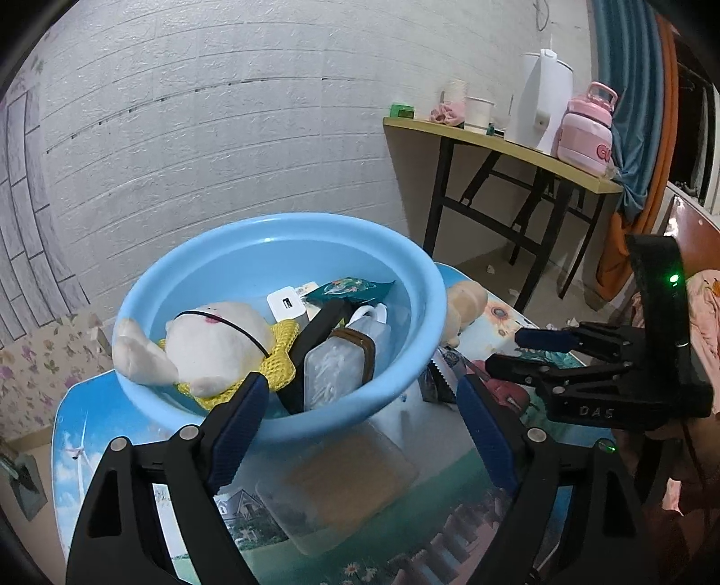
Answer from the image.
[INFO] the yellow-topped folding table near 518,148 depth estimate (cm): 39.5
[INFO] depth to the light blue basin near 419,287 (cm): 20.4
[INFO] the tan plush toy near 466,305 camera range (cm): 26.0
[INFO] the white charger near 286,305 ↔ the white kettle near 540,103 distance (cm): 49.4
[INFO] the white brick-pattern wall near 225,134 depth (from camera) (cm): 46.6
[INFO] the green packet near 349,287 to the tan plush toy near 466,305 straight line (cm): 11.6
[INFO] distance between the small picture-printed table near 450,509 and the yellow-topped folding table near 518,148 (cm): 54.6
